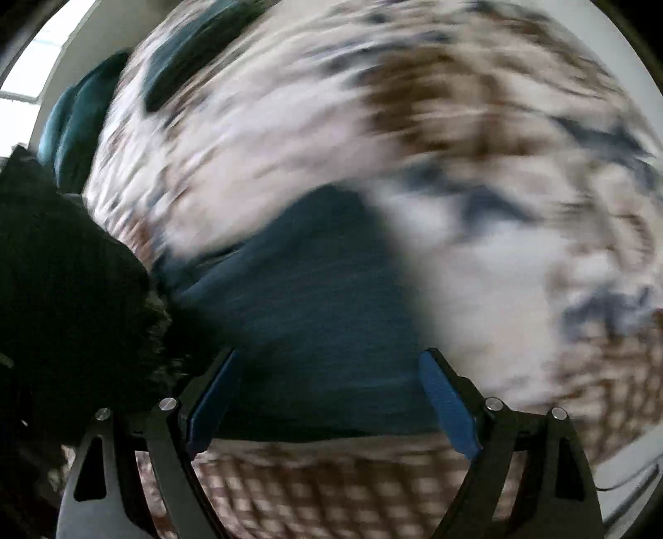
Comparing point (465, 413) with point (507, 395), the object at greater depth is point (507, 395).
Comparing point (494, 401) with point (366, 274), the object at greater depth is point (366, 274).
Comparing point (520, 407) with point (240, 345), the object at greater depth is point (240, 345).
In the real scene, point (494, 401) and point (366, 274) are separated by 83 mm, point to point.
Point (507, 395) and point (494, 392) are 8 mm apart.
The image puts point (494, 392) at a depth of 101 mm.
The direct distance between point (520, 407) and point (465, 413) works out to 69 mm.
